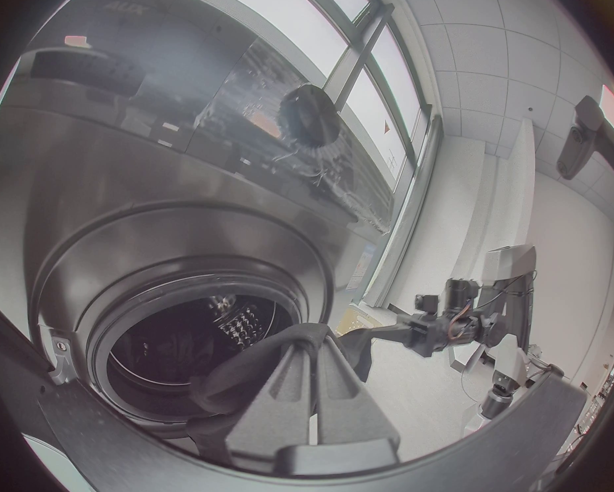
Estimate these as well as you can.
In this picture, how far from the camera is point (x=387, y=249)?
201.0 cm.
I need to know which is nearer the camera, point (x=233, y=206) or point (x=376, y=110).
Point (x=233, y=206).
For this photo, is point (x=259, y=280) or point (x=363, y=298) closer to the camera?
Point (x=259, y=280).
